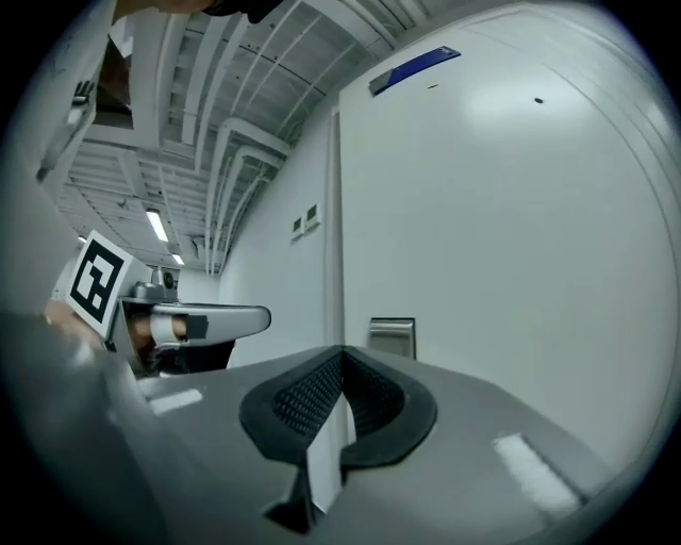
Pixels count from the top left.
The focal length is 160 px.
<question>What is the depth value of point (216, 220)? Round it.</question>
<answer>About 1.71 m from the camera.</answer>
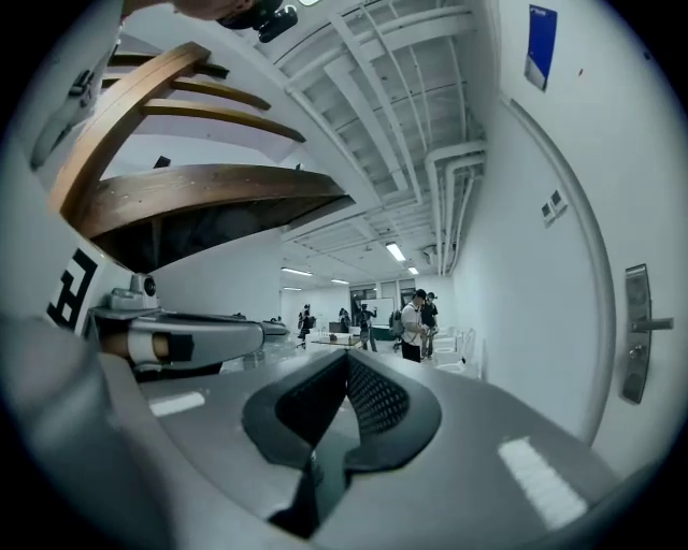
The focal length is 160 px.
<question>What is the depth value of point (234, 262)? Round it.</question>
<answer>About 1.58 m from the camera.</answer>
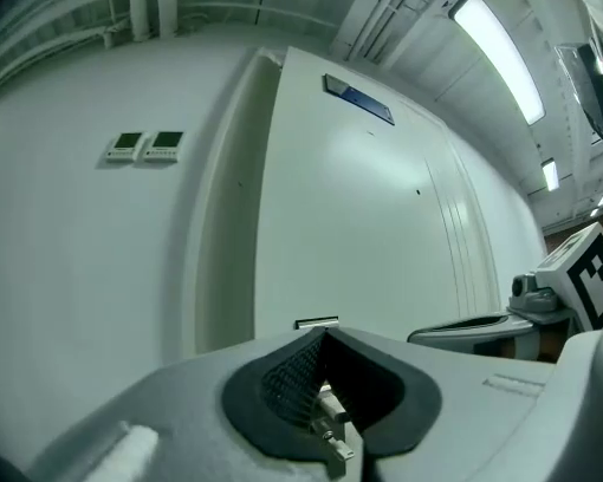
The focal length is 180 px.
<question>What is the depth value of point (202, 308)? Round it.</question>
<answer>About 0.25 m from the camera.</answer>
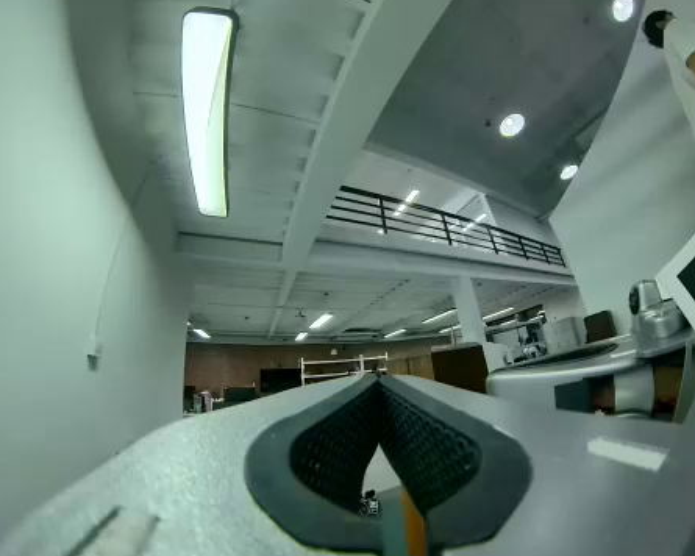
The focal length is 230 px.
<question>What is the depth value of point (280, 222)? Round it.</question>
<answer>About 2.33 m from the camera.</answer>
